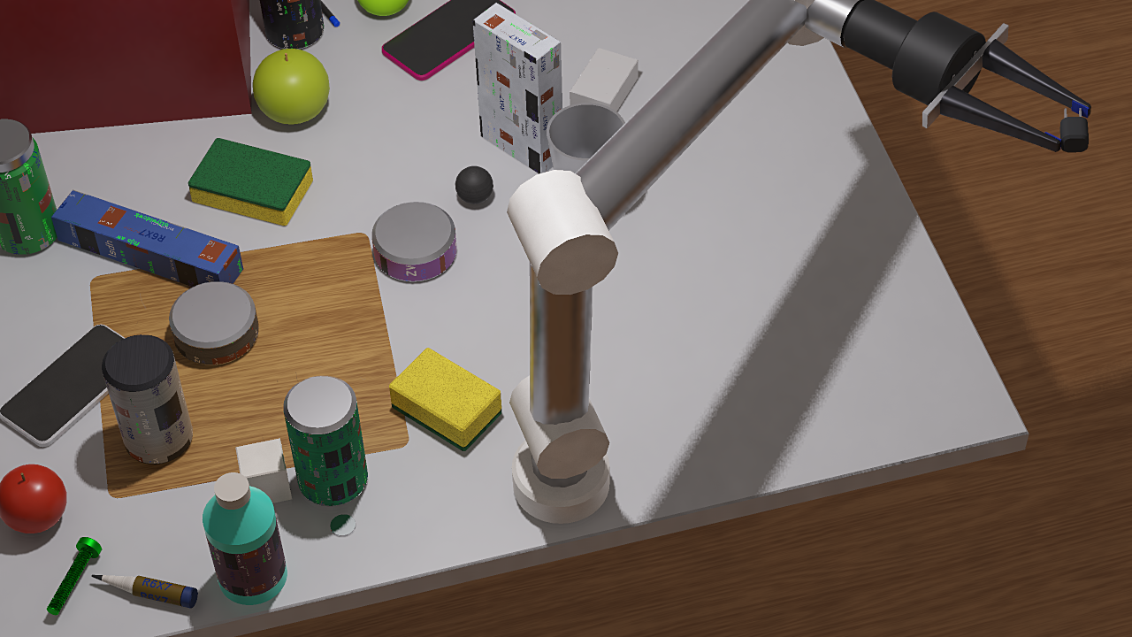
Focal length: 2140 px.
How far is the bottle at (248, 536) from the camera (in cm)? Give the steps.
Real span: about 6.2 cm
Edges: (208, 547), (278, 529)
Apparent span = sqrt((278 - 208)^2 + (547 - 529)^2) = 72 px
Distance = focal length * real span / apparent span = 2140 * 6.2 / 72 = 184.3 cm
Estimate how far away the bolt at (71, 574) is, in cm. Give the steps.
Real span: about 7.7 cm
Edges: (49, 612), (93, 540)
Apparent span = sqrt((93 - 49)^2 + (612 - 540)^2) = 84 px
Distance = focal length * real span / apparent span = 2140 * 7.7 / 84 = 196.2 cm
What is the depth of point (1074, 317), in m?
3.109
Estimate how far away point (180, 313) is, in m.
2.102
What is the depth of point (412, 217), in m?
2.178
